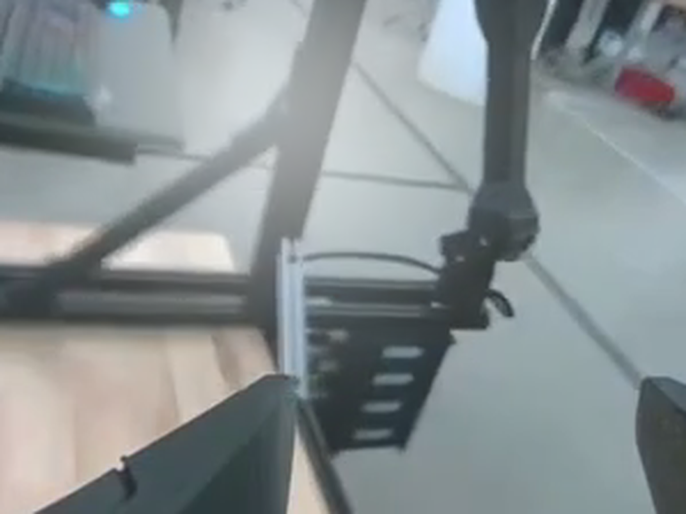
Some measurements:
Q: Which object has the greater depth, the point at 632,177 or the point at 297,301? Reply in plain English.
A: The point at 632,177 is deeper.
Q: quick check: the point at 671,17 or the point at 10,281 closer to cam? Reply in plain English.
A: The point at 10,281 is the nearer one.
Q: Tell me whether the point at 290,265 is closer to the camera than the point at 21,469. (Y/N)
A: N.
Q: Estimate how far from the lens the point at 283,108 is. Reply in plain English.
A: Roughly 64.5 centimetres from the viewpoint.
